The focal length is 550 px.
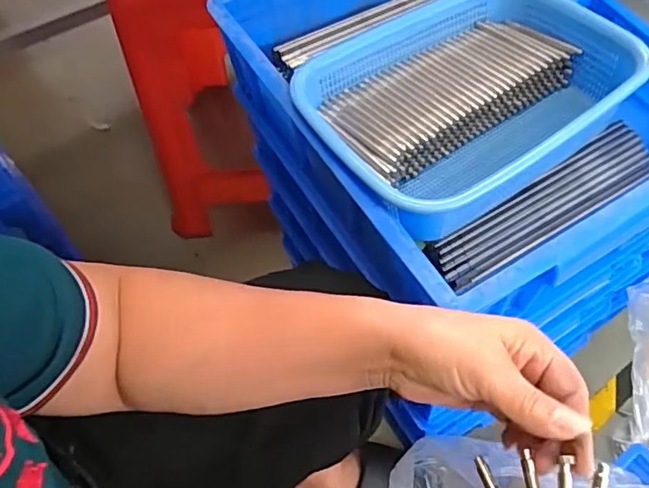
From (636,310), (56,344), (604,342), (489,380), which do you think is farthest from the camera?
(604,342)

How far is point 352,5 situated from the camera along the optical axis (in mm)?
618

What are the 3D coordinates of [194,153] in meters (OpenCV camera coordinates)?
(-0.194, -0.139, 0.895)

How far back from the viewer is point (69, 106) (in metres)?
1.257

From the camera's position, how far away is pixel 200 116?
1265 mm

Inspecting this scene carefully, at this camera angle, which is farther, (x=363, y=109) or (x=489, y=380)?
(x=363, y=109)

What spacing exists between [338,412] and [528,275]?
17.0 cm

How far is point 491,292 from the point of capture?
36.2 cm

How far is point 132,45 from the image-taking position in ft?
2.478

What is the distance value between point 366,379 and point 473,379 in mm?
75

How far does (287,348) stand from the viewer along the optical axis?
1.121 ft

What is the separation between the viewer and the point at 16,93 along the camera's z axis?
1248 mm

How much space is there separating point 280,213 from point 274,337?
469 mm

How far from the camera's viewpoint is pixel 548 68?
20.17 inches

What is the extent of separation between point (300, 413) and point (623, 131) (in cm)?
38.8

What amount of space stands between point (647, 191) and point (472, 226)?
138mm

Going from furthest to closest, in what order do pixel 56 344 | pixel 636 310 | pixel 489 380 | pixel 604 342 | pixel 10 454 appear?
1. pixel 604 342
2. pixel 636 310
3. pixel 56 344
4. pixel 489 380
5. pixel 10 454

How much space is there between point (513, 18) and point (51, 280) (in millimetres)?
472

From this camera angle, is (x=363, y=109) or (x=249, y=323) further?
(x=363, y=109)

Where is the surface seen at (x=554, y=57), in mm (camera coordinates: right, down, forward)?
(225, -180, 514)

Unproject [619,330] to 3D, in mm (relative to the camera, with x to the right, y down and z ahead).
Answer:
(492, 144, 850)

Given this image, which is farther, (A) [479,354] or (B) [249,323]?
(B) [249,323]

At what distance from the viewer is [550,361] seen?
0.976 ft
